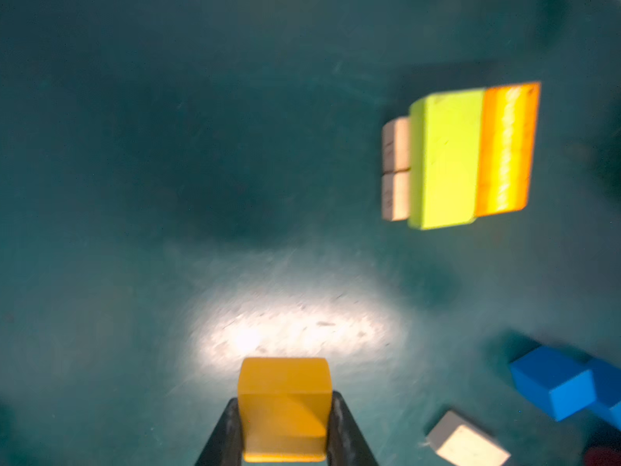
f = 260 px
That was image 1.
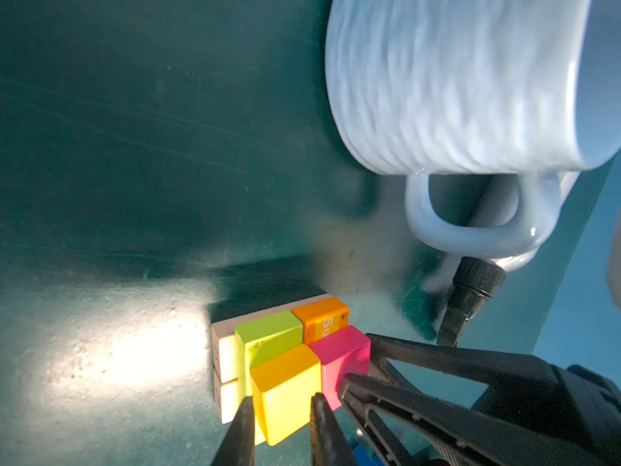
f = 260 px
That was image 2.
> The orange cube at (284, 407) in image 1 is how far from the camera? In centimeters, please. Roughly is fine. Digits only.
8
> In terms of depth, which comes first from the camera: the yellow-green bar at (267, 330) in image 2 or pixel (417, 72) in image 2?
pixel (417, 72) in image 2
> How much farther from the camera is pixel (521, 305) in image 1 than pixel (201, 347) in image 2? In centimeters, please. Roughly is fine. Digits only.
8
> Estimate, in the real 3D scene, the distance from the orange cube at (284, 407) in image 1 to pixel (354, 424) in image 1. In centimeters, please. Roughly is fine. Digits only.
2
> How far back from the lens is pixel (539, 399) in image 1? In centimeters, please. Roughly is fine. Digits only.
20
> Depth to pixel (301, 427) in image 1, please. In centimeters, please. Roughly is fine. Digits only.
8
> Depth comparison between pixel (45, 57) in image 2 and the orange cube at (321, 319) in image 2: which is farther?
orange cube at (321, 319) in image 2
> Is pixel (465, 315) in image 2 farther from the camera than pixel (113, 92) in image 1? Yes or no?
yes
